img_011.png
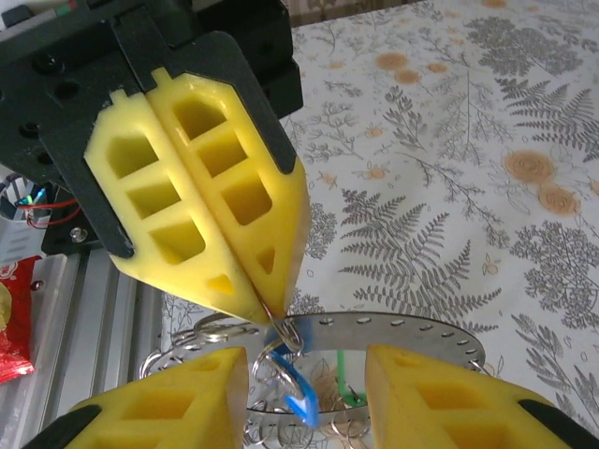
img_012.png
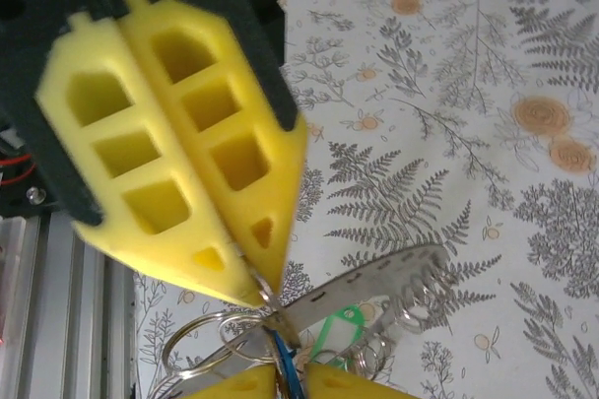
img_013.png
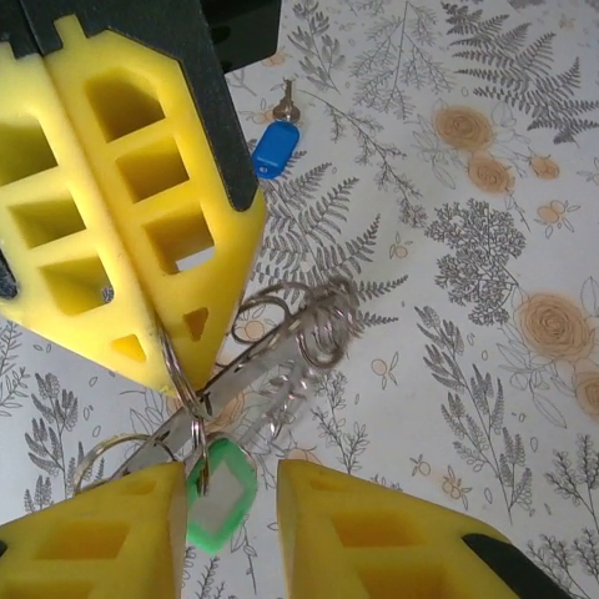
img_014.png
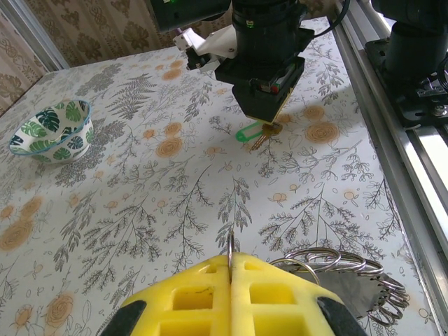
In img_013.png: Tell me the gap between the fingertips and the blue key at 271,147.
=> ~25.2 cm
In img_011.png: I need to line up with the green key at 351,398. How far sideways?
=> 2.9 cm to the right
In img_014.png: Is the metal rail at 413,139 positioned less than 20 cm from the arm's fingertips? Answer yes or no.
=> no
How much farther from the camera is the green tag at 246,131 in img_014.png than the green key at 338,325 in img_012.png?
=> 13.1 cm
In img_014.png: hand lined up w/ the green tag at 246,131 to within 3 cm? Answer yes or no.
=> no
